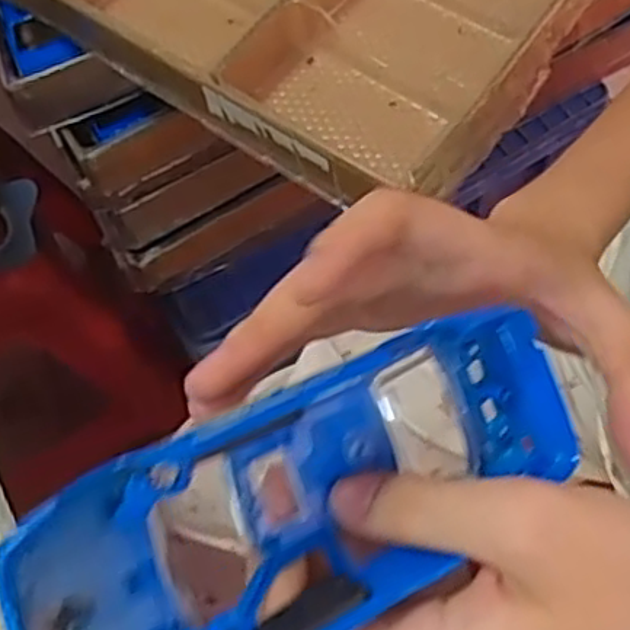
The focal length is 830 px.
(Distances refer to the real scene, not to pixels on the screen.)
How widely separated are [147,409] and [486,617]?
89.9 cm

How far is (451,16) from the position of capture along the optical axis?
561 millimetres

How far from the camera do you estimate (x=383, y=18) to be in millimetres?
568

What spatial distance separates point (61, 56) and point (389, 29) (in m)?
0.243

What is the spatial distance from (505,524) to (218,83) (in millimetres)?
385

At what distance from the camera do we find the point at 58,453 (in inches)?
40.29

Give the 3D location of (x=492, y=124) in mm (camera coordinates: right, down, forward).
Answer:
(111, -119, 497)

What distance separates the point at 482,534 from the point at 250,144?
390 mm

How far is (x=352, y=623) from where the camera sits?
0.620 feet

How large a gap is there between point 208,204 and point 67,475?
417 mm

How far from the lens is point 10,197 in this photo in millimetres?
801

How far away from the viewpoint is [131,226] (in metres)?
0.747

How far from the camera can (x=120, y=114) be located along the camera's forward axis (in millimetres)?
646

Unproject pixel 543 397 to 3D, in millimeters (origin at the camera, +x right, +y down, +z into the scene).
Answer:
(61, 22, 221)

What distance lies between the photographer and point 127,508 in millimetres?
187

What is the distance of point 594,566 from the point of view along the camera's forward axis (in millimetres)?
178

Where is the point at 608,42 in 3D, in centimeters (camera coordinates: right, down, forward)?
(33.1, -30.6, 87.2)

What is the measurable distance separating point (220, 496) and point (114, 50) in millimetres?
327
